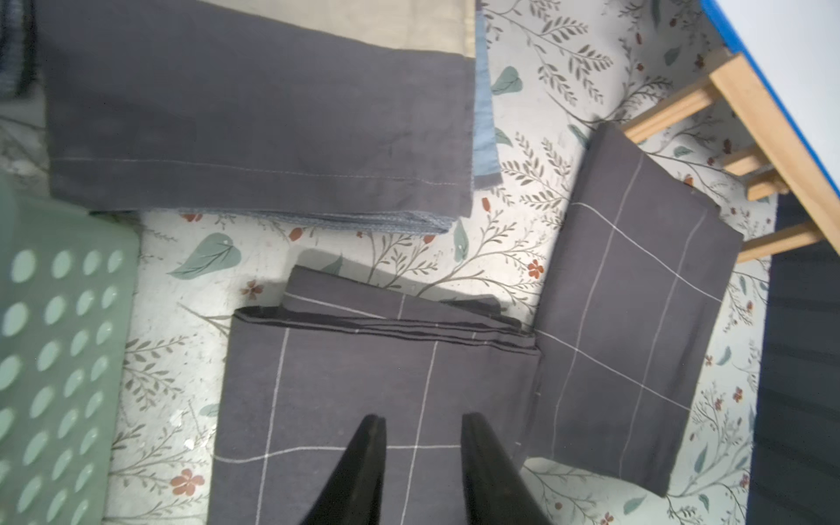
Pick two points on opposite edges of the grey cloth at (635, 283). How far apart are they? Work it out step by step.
Actual size ≈ 24.3 cm
Opposite edges: (580, 467), (669, 175)
Size in pixels = √((669 - 580)² + (467 - 175)²) = 305 px
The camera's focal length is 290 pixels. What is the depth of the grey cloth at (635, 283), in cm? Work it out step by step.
Depth = focal length · actual size / size in pixels = 290 · 24.3 / 305 = 23.1 cm
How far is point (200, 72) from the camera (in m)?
0.138
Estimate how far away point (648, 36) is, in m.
0.265
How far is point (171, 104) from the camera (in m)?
0.134
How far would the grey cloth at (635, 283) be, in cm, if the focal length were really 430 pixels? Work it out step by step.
Depth = focal length · actual size / size in pixels = 430 · 24.3 / 305 = 34.3 cm
